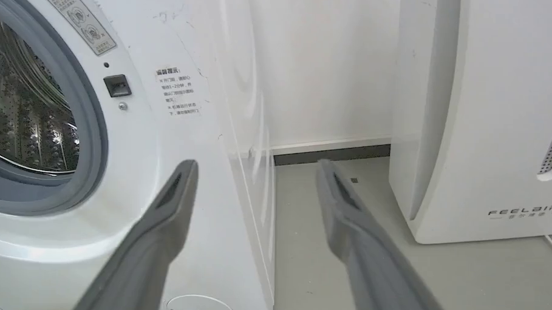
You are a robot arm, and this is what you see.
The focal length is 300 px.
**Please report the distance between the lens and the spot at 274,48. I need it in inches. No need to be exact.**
About 29 in.

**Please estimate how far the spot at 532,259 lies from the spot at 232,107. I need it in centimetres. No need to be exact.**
About 65 cm.

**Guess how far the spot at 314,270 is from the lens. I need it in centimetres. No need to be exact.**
About 64 cm.

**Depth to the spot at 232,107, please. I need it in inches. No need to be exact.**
About 14 in.

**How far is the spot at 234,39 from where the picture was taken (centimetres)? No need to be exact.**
About 44 cm.

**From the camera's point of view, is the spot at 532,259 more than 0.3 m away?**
Yes.

